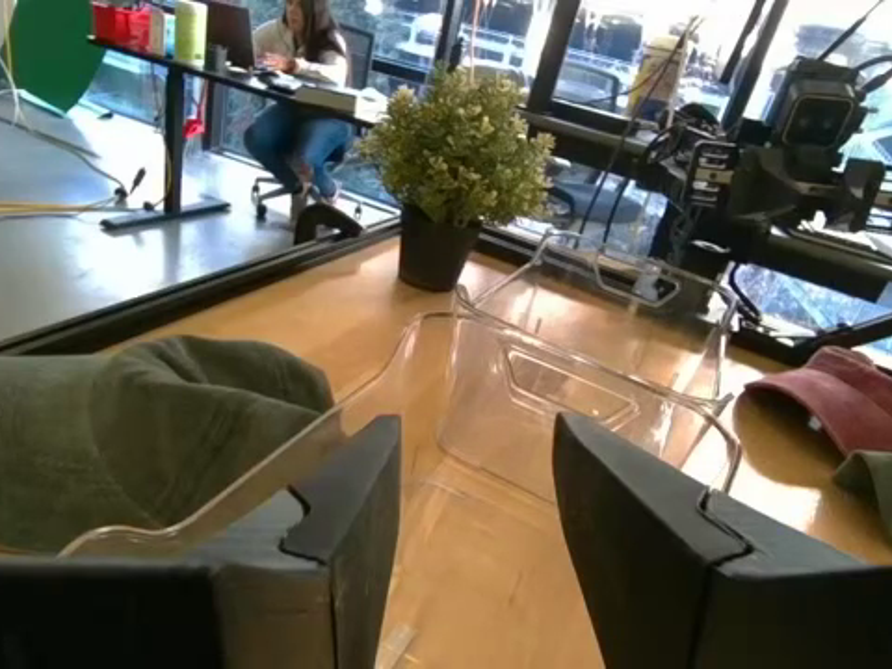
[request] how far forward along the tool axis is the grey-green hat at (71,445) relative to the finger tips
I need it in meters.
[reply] 0.152
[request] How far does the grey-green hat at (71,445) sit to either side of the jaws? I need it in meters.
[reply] left: 0.179
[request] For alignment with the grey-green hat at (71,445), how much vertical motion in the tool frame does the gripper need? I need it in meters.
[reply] down: 0.088
